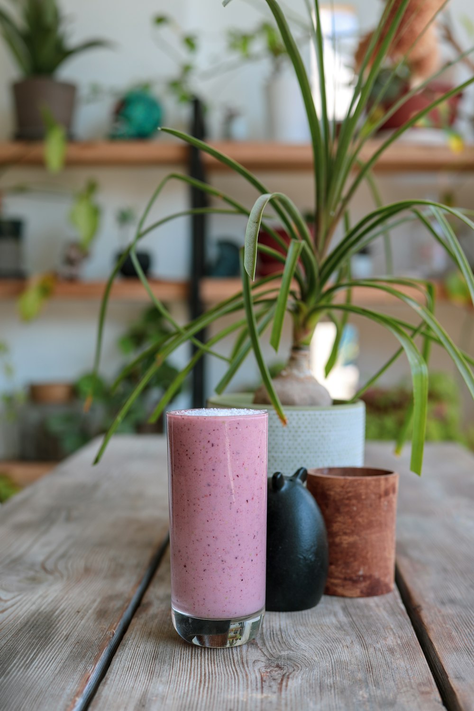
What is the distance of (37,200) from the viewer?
2.84 m

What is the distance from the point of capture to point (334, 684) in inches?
16.2

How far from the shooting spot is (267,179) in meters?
2.83

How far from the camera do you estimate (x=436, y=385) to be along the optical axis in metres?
2.31

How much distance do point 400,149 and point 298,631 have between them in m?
2.16

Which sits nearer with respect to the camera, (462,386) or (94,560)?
(94,560)

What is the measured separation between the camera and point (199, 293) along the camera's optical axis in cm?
245

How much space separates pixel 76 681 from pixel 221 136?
2.55m

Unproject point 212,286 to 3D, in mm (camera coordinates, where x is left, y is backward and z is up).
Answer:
(90, -2430, 251)

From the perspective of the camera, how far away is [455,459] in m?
1.26

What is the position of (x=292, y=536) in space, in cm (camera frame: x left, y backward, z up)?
(-4, -52, -14)

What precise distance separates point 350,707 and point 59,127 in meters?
2.34

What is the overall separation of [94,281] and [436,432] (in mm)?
1336

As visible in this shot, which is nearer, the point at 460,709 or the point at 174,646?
the point at 460,709

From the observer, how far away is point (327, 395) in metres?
0.69

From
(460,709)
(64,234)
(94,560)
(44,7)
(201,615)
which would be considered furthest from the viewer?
(64,234)

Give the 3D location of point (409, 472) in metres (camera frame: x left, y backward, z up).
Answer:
(-0.29, -1.11, -0.19)

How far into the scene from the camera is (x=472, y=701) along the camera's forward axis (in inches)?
15.3

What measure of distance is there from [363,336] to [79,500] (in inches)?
79.2

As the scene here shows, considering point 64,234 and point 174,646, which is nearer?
point 174,646

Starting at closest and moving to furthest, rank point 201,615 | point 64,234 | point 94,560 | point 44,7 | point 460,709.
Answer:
point 460,709 → point 201,615 → point 94,560 → point 44,7 → point 64,234

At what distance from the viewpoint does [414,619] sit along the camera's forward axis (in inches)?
20.7

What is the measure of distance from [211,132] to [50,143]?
743mm
